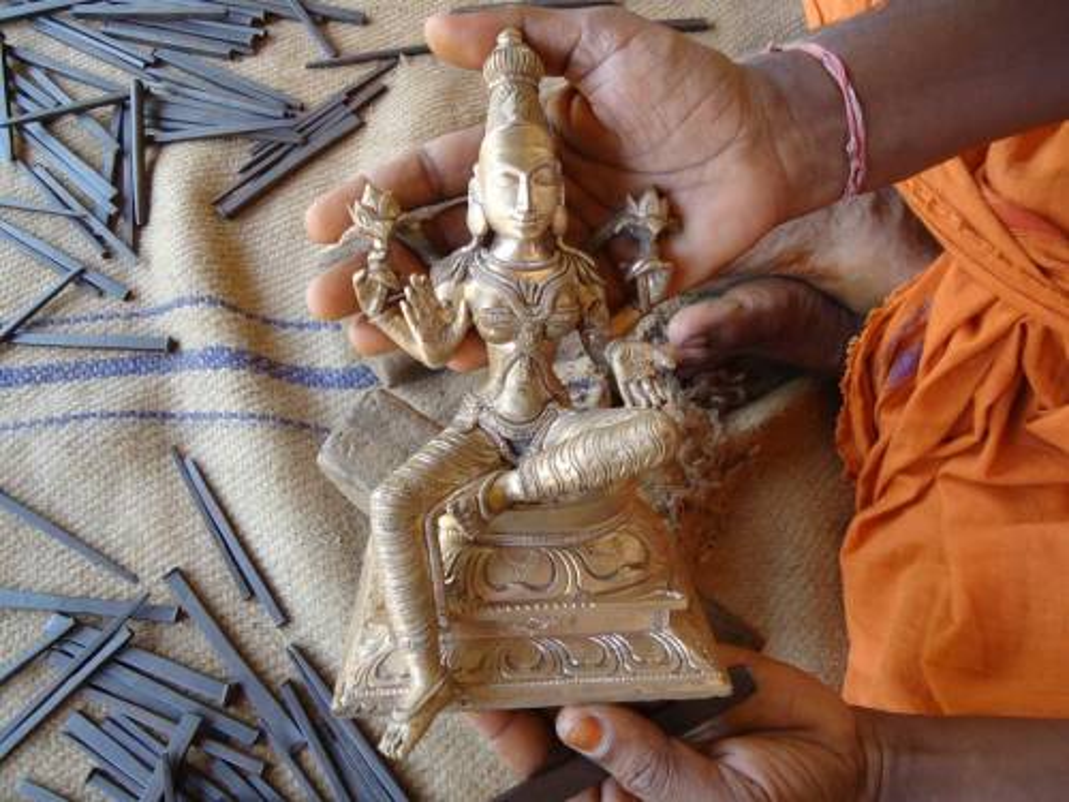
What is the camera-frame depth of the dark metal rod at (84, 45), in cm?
70.3
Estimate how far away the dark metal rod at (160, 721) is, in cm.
49.0
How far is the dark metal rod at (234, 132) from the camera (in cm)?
65.4
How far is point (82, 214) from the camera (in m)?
0.626
